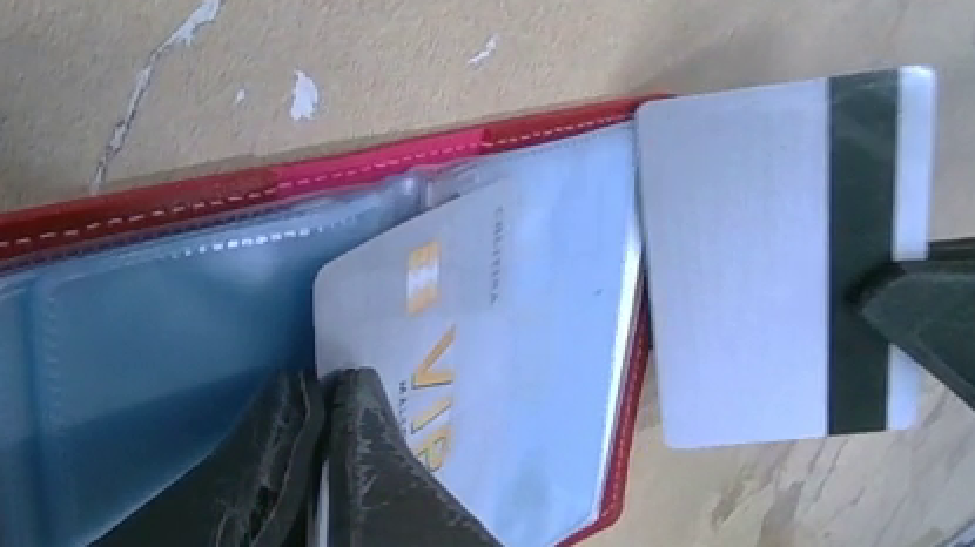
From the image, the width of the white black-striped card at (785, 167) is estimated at 0.054 m.
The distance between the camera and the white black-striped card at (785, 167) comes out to 0.194 m.
